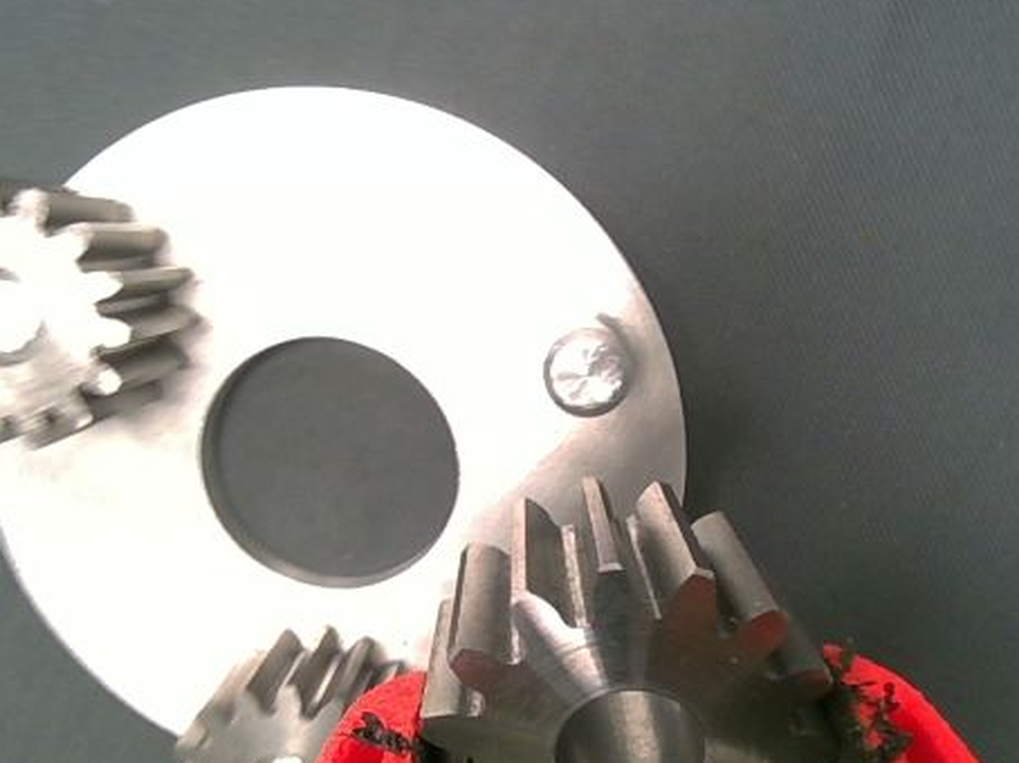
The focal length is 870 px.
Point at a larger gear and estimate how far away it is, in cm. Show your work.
Position in the image: (622, 683)
Opposite edges: (425, 696), (820, 696)
Span in pixels = 820 - 425 = 395 px
Real span: about 3.8 cm
Distance = focal length * real span / span in pixels = 870 * 3.8 / 395 = 8.4 cm
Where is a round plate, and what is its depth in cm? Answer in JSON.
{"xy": [369, 221], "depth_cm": 15.3}
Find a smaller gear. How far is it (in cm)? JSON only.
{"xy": [254, 739], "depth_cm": 15.1}
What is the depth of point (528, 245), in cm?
15.5
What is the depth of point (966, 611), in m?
0.181
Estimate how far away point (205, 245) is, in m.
0.154
